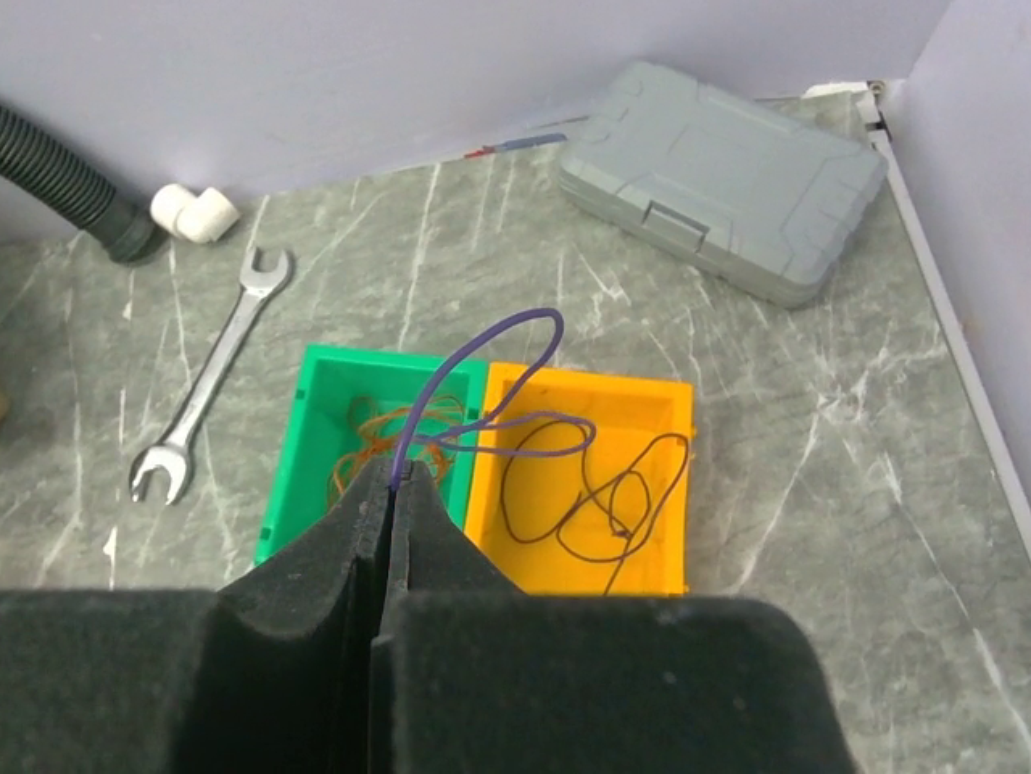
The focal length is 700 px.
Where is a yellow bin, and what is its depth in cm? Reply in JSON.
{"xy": [612, 549], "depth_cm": 45.3}
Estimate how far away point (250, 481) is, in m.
0.519
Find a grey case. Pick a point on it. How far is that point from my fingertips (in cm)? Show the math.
Where the fingertips would meet: pixel (396, 471), depth ≈ 14.9 cm
Grey case: pixel (725, 181), depth ≈ 47.7 cm
Forward = object depth − fingertip depth = 47.7 − 14.9 = 32.8 cm
Right of the fingertips ≈ 21.3 cm
Down from the fingertips ≈ -15.7 cm
Total distance = √(forward² + right² + down²) = √(32.8² + 21.3² + (-15.7)²) = 42.1 cm
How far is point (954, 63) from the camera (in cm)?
47.4
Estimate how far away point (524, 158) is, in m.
0.568
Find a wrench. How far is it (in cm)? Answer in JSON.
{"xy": [166, 455], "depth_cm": 53.0}
